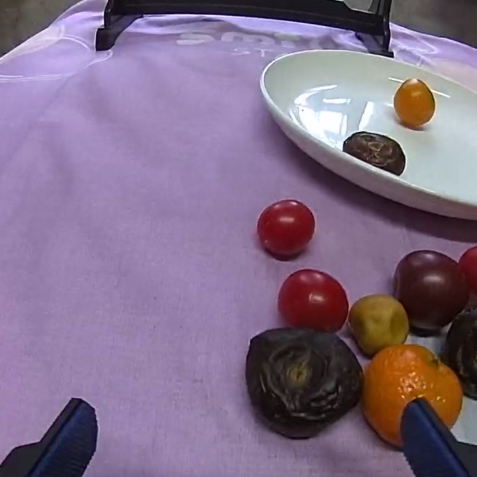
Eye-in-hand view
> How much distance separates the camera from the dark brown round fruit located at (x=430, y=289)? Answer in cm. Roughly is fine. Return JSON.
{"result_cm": 18}
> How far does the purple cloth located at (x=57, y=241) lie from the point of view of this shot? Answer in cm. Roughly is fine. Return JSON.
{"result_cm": 21}
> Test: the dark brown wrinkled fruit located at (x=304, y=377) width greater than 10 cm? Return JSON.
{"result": false}
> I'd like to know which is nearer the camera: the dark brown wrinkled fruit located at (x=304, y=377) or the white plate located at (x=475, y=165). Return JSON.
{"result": "dark brown wrinkled fruit"}
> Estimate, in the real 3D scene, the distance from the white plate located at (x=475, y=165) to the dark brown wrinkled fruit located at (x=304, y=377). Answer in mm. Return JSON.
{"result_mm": 263}
